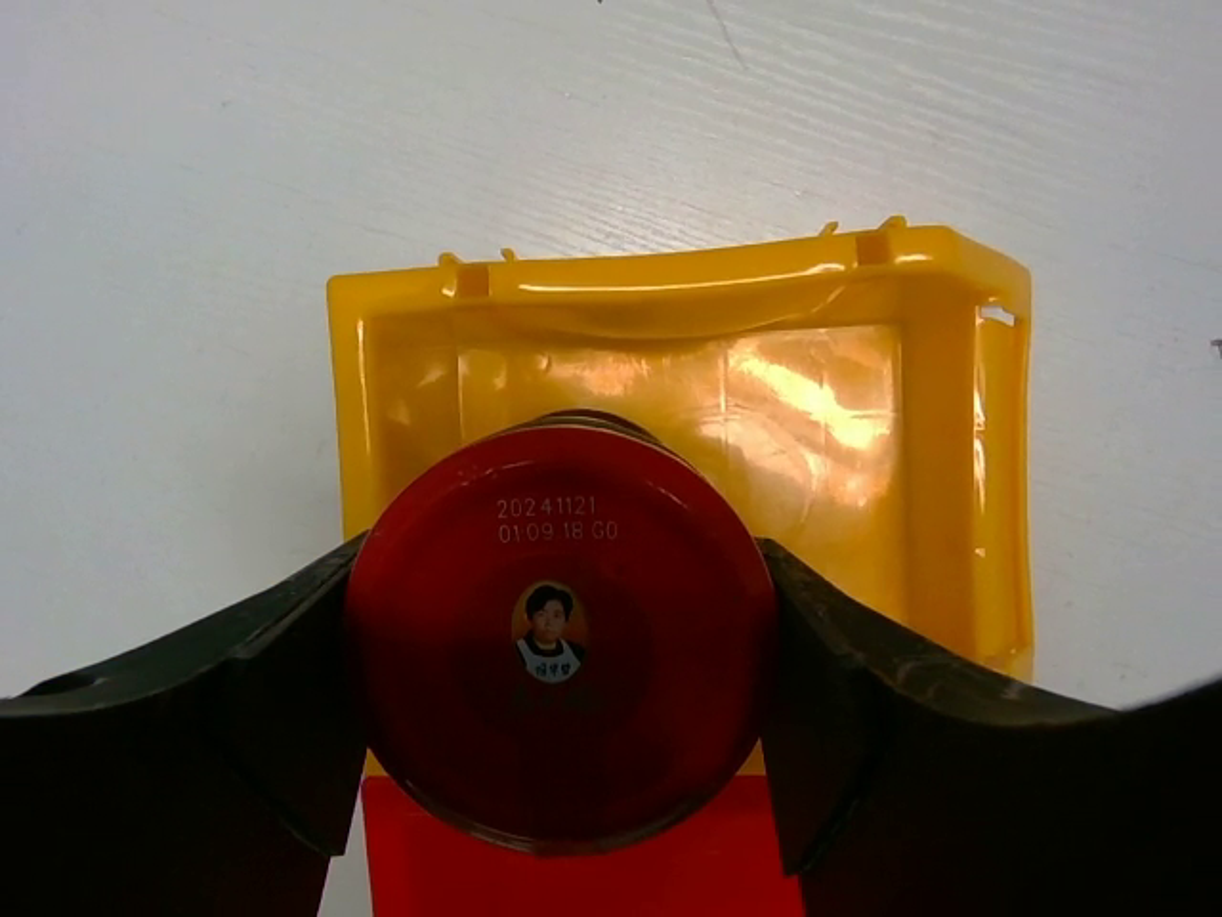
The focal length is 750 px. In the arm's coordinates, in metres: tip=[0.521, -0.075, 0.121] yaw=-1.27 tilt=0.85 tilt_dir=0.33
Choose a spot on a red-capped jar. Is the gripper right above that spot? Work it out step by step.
Red-capped jar: at (562, 606)
Where the gripper would land: (569, 550)
Gap right in the image ≈ 0.002 m
Gap up in the image ≈ -0.002 m
Image right, in the arm's axes = (cos(yaw), sin(yaw)) = (cos(-1.27), sin(-1.27)) = (0.296, -0.955)
Image up, in the arm's axes = (-sin(yaw), cos(yaw)) = (0.955, 0.296)
Move = gap right × image right + gap up × image up = 0.002 × (0.296, -0.955) + (-0.002) × (0.955, 0.296) = (-0.001, -0.003) m
Target = tip + move = (0.521, -0.075) + (-0.001, -0.003) = (0.520, -0.078) m
Length of the move = √((-0.001)² + (-0.003)²) = 0.003 m
Lined up (within 0.02 m)? 0.003 < 0.02, so yes
